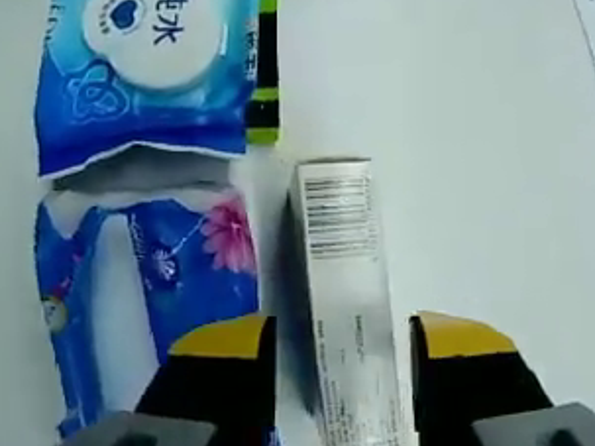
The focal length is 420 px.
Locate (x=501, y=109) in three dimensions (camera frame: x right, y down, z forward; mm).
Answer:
(122, -65, 218)

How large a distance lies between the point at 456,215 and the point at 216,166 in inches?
4.98

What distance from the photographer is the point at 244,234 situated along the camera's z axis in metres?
0.167

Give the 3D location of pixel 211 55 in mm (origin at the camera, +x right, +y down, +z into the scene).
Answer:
(-39, -71, 168)

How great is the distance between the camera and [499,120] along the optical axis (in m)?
0.217

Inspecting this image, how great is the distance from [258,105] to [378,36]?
0.083 m

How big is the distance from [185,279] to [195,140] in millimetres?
56

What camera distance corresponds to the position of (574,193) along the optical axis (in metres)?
0.217

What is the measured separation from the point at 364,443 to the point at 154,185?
148mm

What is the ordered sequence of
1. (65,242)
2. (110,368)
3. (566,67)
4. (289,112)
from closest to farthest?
1. (110,368)
2. (65,242)
3. (289,112)
4. (566,67)

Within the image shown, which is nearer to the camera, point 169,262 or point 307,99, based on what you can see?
point 169,262

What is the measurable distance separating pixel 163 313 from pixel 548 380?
21.4 centimetres

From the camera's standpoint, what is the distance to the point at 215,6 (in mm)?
169

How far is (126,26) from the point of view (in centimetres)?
16.5

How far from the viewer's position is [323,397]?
13.4 centimetres

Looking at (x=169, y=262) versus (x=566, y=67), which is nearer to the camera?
(x=169, y=262)

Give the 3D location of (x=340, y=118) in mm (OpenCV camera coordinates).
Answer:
(22, -54, 208)

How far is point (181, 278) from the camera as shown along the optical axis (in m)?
0.145

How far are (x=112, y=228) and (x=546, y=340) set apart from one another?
0.231 m

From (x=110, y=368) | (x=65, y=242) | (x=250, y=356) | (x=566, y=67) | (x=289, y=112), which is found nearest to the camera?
(x=250, y=356)

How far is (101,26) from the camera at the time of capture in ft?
0.540

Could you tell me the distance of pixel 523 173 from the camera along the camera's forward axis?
21.5cm

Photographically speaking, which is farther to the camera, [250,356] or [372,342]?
[372,342]
